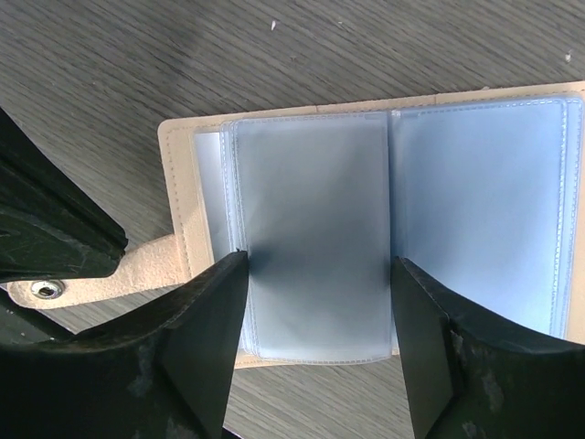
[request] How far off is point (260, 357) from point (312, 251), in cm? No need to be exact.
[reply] ~5 cm.
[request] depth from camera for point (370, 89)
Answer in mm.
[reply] ~144 mm.
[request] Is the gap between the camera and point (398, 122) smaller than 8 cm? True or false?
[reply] False.
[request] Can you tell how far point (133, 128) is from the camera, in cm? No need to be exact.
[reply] ~17 cm.
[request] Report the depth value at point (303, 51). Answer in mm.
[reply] ~147 mm.
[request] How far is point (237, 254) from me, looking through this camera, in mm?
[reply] ~145 mm.
